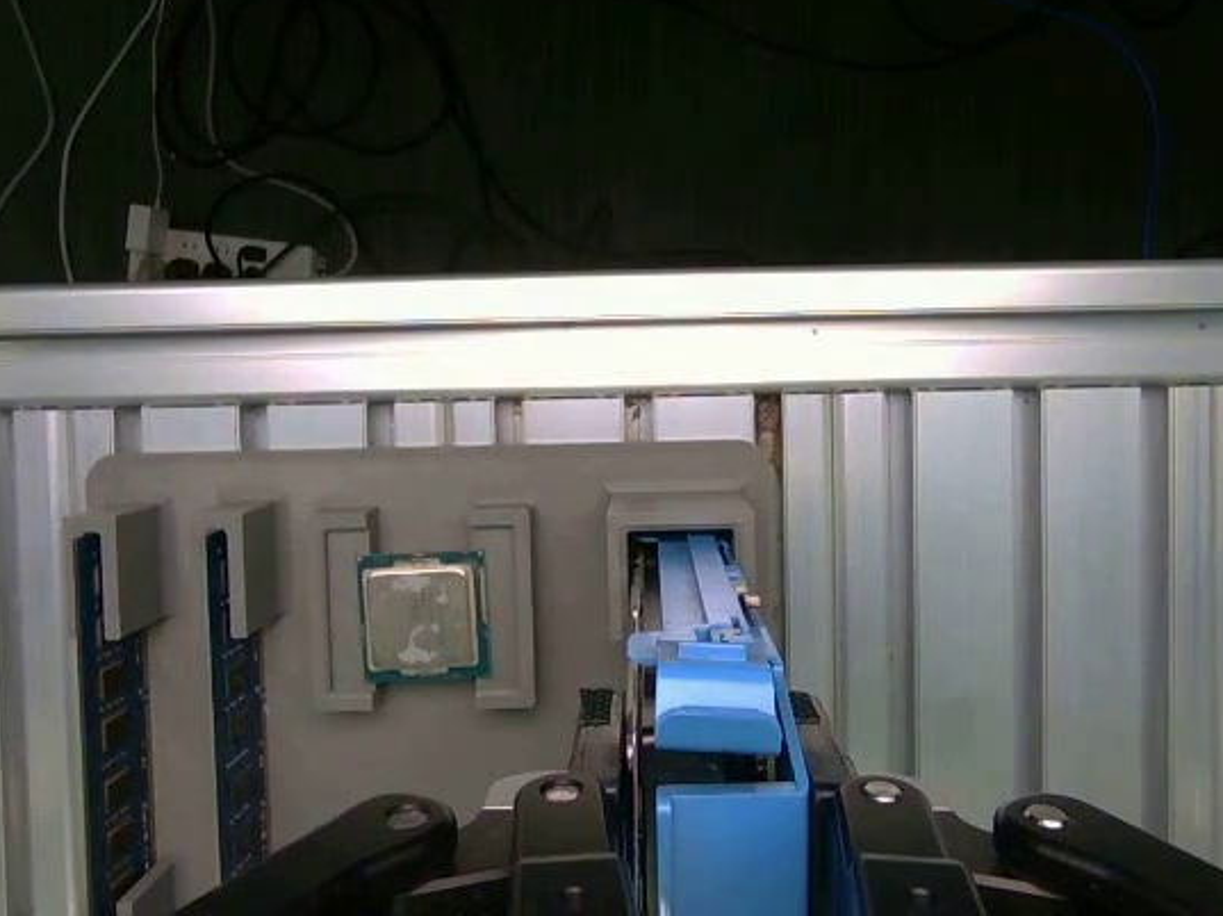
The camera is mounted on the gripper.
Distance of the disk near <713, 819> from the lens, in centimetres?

11.3

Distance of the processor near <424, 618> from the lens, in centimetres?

25.8

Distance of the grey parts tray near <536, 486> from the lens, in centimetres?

27.0

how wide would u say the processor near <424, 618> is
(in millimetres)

36

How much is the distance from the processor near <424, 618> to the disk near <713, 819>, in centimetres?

16.3

